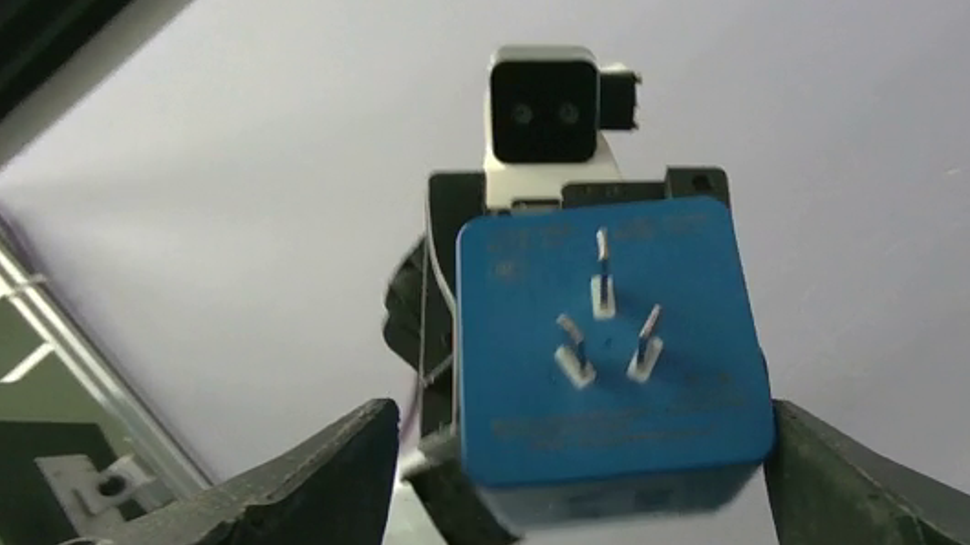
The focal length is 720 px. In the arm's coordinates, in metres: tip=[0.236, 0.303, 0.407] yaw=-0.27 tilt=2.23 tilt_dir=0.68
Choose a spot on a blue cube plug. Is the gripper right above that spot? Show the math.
Blue cube plug: pixel (612, 383)
Going straight down, the gripper lands at: (577, 419)
Gap right in the image: about 0.010 m
Gap up in the image: about -0.012 m (measured parallel to the ground, though from here the point appears above the landing spot)
Image right, in the arm's axes = (cos(yaw), sin(yaw)) = (cos(-0.27), sin(-0.27)) = (0.964, -0.267)
Image up, in the arm's axes = (-sin(yaw), cos(yaw)) = (0.267, 0.964)
Move = gap right * image right + gap up * image up = 0.010 * (0.964, -0.267) + (-0.012) * (0.267, 0.964) = (0.006, -0.014) m
New position = tip + move = (0.236, 0.303) + (0.006, -0.014) = (0.242, 0.289) m
Distance to move = sqrt(0.006^2 + (-0.014)^2) = 0.015 m
Lined up (within 0.02 m)? 0.015 < 0.02, so yes
